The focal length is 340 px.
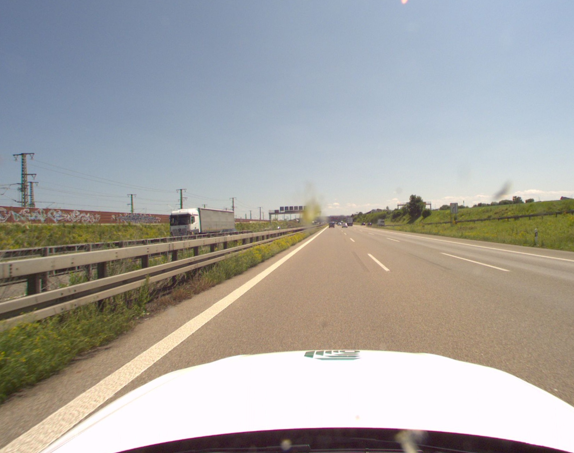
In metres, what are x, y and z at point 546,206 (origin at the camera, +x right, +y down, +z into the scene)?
(42.01, -3.09, 50.12)

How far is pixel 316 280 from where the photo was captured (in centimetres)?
910

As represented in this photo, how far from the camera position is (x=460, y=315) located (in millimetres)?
5151

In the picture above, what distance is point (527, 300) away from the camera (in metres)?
5.93

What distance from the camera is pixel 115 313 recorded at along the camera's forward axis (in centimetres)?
503

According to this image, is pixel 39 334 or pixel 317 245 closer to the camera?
pixel 39 334

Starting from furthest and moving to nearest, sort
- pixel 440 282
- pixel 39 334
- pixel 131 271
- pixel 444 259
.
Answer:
pixel 444 259, pixel 440 282, pixel 131 271, pixel 39 334

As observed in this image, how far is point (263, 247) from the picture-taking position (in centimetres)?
1469

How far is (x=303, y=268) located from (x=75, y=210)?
5291 cm

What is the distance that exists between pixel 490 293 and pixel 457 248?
42.2 feet

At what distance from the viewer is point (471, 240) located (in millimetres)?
25716

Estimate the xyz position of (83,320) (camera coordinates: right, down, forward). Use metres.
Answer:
(-2.54, 1.18, 4.70)

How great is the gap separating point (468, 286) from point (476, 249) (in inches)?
459

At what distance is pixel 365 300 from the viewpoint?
6.53m

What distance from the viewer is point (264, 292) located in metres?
7.73

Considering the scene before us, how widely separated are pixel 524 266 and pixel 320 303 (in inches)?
338

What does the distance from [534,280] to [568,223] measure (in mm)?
26084

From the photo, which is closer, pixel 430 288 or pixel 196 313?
pixel 196 313

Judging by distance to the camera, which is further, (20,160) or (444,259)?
(20,160)

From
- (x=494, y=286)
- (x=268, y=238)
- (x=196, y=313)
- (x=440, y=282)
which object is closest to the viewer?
(x=196, y=313)

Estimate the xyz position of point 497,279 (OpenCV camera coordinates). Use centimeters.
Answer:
(547, 135, 822)

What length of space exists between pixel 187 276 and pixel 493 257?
39.6ft

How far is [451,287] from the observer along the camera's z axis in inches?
292
